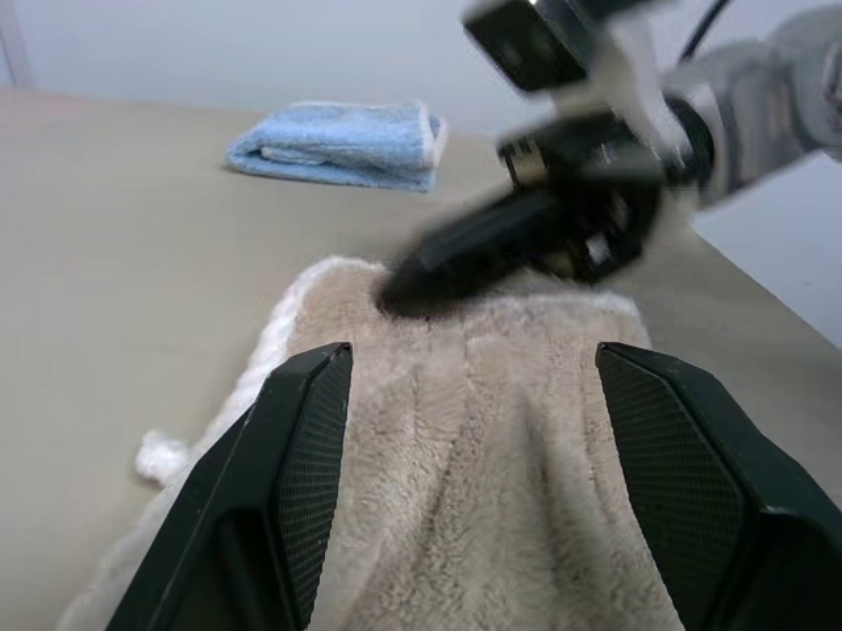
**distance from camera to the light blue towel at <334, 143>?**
16.8 in

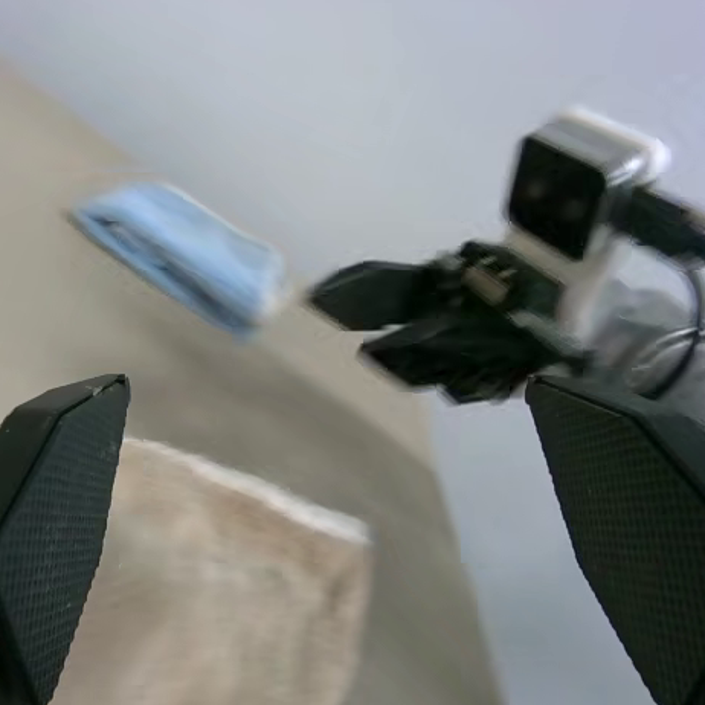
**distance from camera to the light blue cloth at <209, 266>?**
18.8 in

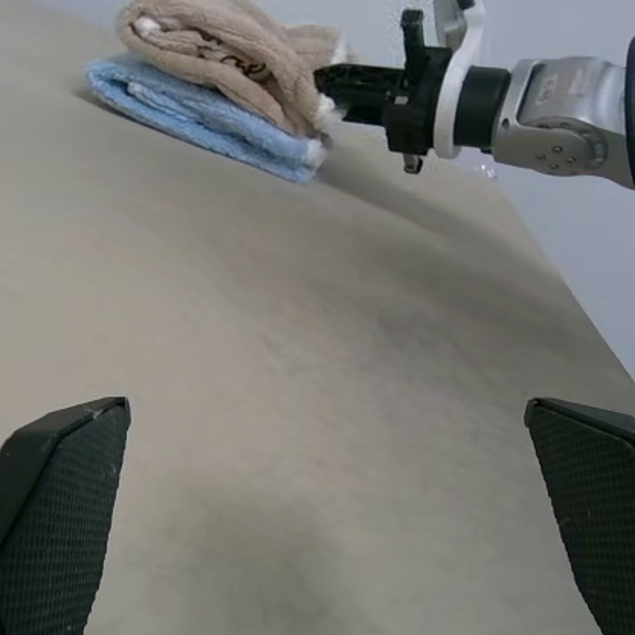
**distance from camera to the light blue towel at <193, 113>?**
16.6 in

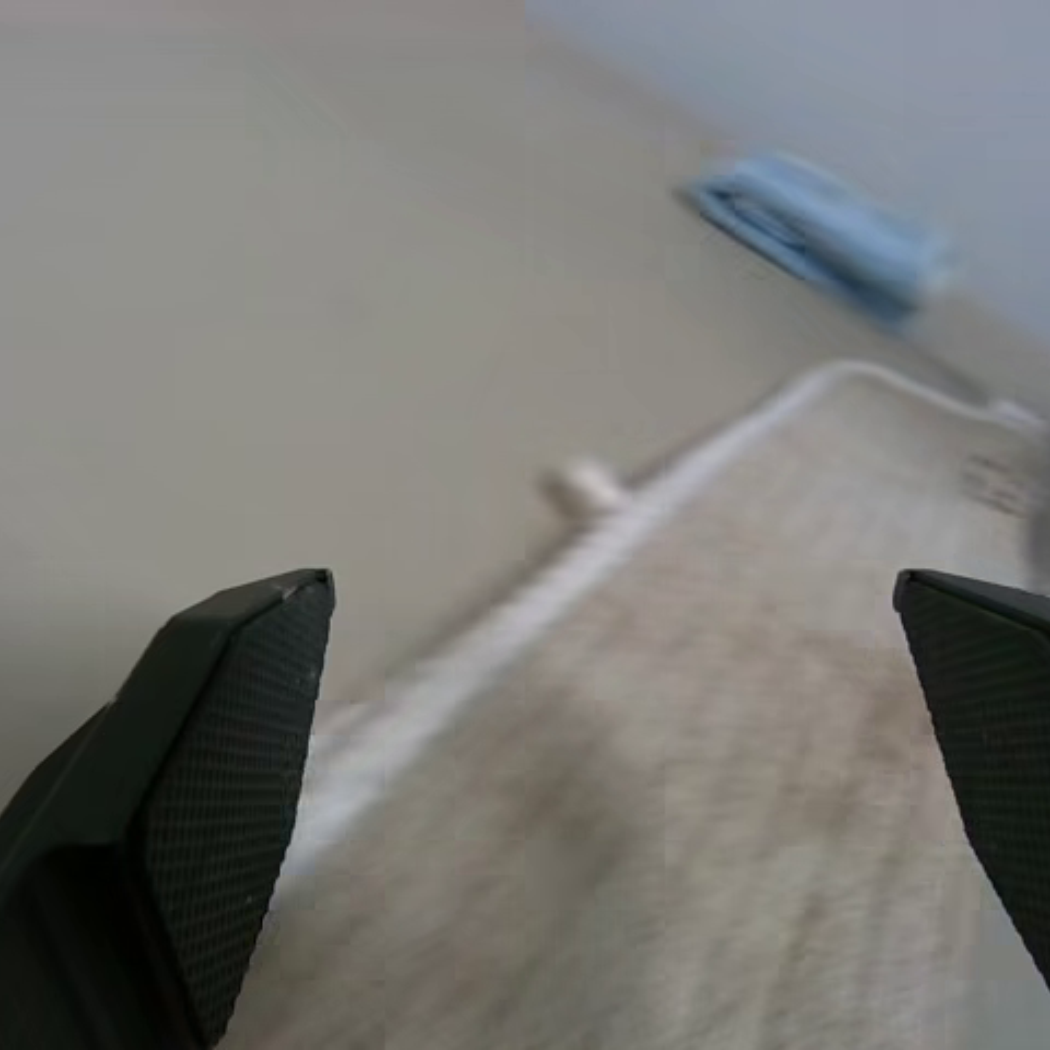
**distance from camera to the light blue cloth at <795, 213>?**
22.8 in

